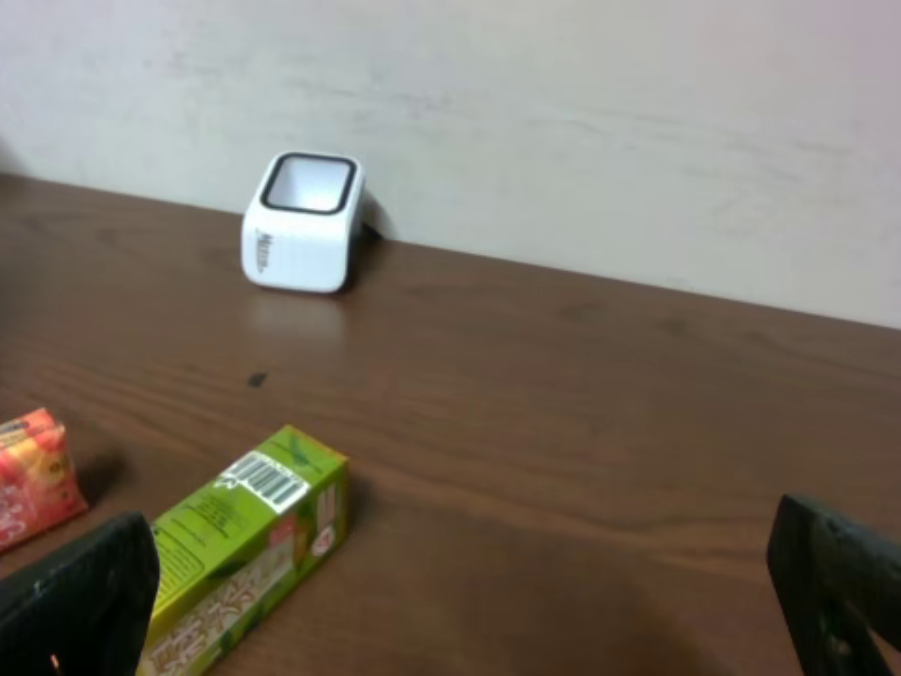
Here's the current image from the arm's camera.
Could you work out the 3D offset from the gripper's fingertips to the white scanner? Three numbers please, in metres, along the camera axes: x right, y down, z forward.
[-0.118, -0.136, 0.392]
